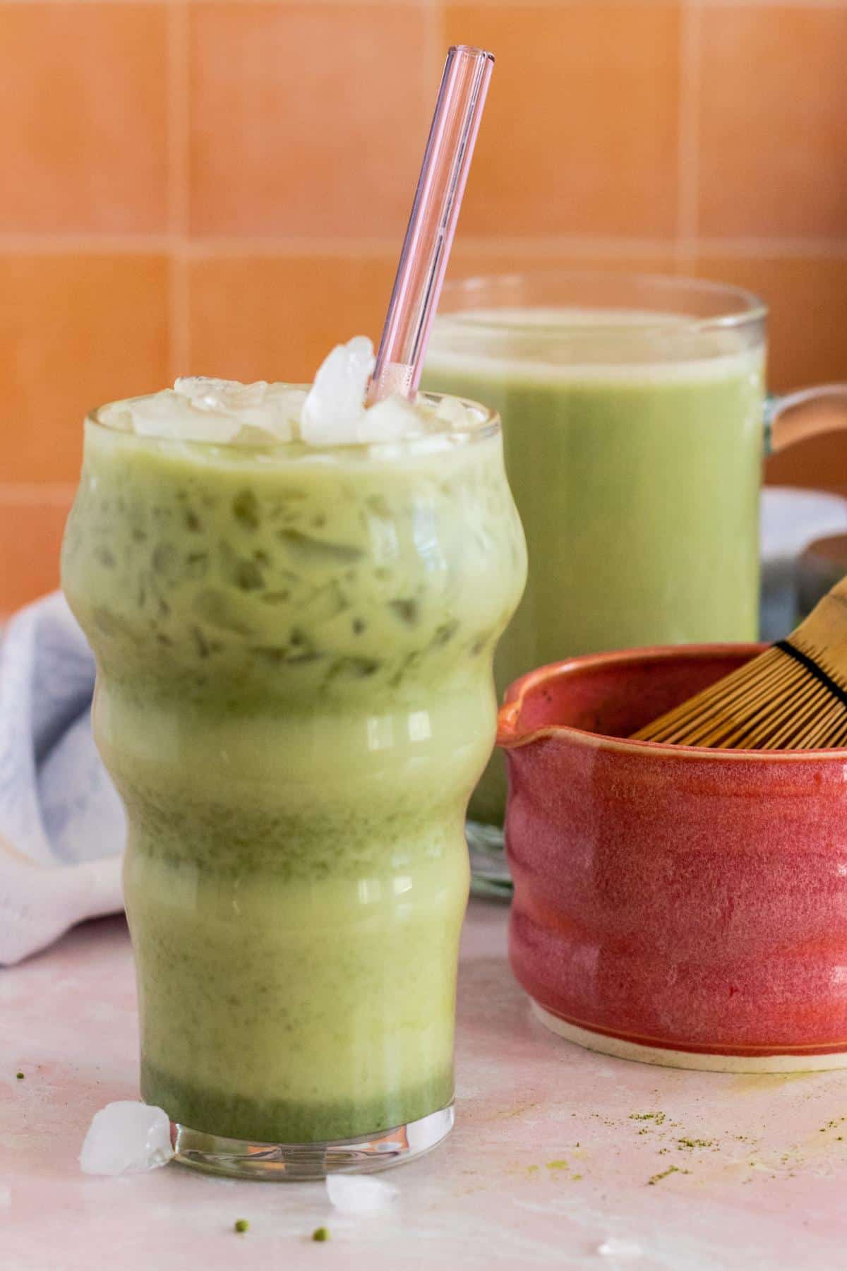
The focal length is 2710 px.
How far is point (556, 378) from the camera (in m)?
0.66
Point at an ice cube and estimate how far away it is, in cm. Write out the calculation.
Pixel: (179, 419)
Edge pixels: (128, 409), (236, 431)
Span in the image = √((236 - 128)² + (431 - 409)²) = 110 px
Physical span ≈ 2.0 cm
Distance = focal length × physical span / span in the image = 2710 × 2.0 / 110 = 49.3 cm
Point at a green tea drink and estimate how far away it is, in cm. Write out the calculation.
Pixel: (297, 754)
Edge pixels: (284, 392), (297, 1142)
Span in the image = √((297 - 284)² + (1142 - 392)²) = 750 px
Physical span ≈ 13.9 cm
Distance = focal length × physical span / span in the image = 2710 × 13.9 / 750 = 50.2 cm
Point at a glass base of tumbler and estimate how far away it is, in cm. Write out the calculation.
Pixel: (310, 1152)
Edge pixels: (176, 1159), (447, 1134)
Span in the image = √((447 - 176)² + (1159 - 1134)²) = 272 px
Physical span ≈ 5.2 cm
Distance = focal length × physical span / span in the image = 2710 × 5.2 / 272 = 51.8 cm
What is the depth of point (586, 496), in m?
0.67
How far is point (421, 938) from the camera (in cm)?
52.0
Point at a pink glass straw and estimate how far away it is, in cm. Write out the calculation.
Pixel: (432, 222)
Edge pixels: (386, 395), (473, 50)
Span in the image = √((473 - 386)² + (395 - 50)²) = 356 px
Physical span ≈ 7.0 cm
Distance = focal length × physical span / span in the image = 2710 × 7.0 / 356 = 53.3 cm
